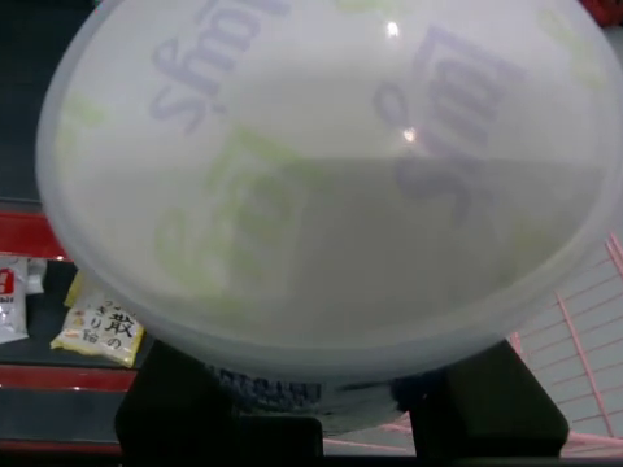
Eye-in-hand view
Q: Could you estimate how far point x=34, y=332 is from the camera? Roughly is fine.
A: Depth: 0.64 meters.
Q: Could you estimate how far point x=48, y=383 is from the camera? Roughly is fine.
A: Depth: 0.64 meters.
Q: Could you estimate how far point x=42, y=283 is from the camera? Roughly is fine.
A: Depth: 0.66 meters.
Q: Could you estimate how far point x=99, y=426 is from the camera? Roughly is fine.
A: Depth: 0.92 meters.
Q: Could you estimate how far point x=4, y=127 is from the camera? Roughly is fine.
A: Depth: 0.35 meters.
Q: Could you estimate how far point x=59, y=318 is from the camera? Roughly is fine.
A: Depth: 0.65 meters.
